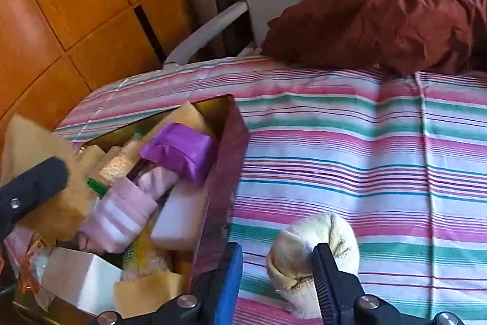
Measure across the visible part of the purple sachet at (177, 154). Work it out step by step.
True size ≈ 4.2 cm
Opposite edges: (170, 170), (191, 128)
Apparent size = √((191 − 170)² + (170 − 128)²) = 47 px
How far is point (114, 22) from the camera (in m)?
0.820
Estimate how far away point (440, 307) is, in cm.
14.4
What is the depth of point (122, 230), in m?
0.193
